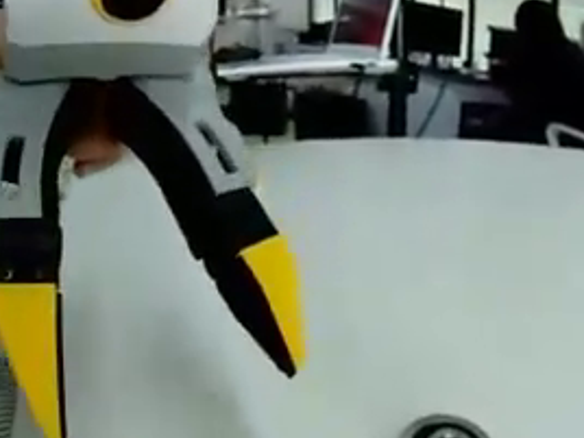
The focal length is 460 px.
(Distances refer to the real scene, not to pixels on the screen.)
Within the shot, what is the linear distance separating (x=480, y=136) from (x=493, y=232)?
175.6cm

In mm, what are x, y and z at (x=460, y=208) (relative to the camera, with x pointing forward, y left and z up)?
(437, -167, 16)

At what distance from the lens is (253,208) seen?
0.169 meters

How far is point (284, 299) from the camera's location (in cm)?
16.0

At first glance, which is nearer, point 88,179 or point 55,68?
point 55,68

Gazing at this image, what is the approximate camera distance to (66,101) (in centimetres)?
15.6

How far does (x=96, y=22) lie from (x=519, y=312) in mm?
281

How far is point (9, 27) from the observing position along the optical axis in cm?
12.2

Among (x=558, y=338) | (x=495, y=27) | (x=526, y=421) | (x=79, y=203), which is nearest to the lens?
(x=526, y=421)

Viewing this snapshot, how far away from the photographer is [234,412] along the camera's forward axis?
0.622 ft

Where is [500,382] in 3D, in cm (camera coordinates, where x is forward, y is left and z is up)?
(21.1, -11.0, -7.9)

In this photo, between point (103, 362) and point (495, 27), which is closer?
point (103, 362)

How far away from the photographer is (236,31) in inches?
160.69

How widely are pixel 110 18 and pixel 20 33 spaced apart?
3.0cm

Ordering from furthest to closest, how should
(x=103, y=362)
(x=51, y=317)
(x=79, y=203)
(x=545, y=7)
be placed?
1. (x=545, y=7)
2. (x=79, y=203)
3. (x=103, y=362)
4. (x=51, y=317)

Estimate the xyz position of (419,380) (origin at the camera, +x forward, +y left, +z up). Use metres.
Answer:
(0.212, -0.064, -0.077)

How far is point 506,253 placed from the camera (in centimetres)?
35.2

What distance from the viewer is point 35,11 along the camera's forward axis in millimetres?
122

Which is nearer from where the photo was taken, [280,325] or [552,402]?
[280,325]

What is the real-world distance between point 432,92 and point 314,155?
5.231 feet

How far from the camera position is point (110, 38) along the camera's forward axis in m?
0.141

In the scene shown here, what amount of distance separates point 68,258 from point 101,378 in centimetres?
15.0

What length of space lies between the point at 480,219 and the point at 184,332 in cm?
30.3
